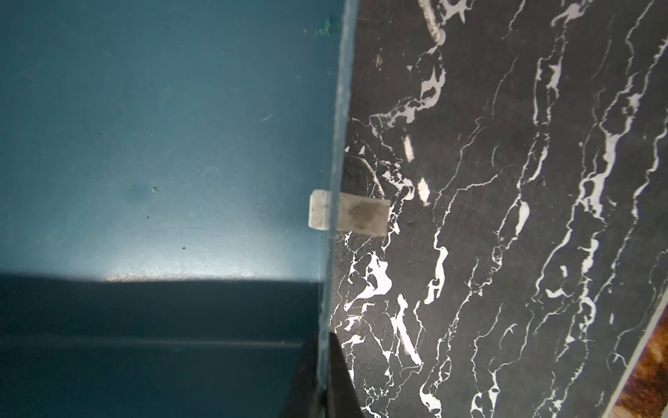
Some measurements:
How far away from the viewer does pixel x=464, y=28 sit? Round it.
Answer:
17 centimetres
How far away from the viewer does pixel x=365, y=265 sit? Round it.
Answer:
21 centimetres
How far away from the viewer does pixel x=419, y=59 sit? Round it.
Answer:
17 centimetres
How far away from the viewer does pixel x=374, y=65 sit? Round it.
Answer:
18 centimetres
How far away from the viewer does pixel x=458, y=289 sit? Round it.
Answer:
21 centimetres
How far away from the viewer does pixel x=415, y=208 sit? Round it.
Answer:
20 centimetres
